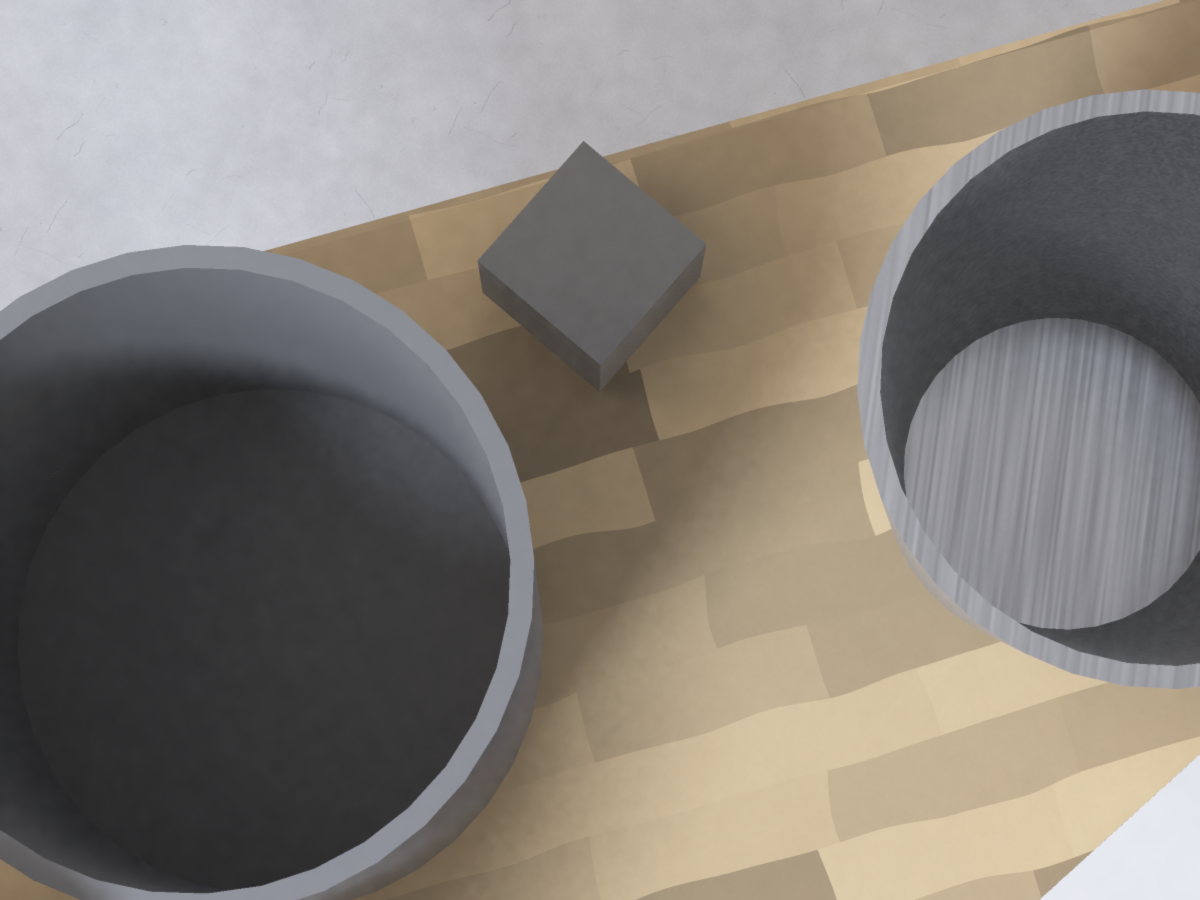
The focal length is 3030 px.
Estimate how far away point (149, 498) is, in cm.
47.9
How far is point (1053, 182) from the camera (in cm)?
42.4
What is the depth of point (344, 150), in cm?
120.3
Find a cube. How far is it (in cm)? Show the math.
Location: (591, 266)
Edges: (524, 207), (658, 323)
Apparent size = √((658 − 524)² + (323 − 207)²) = 177 px
Physical size ≈ 2.9 cm
Distance from the camera = focal length × physical size / apparent size = 3030 × 2.9 / 177 = 49.6 cm
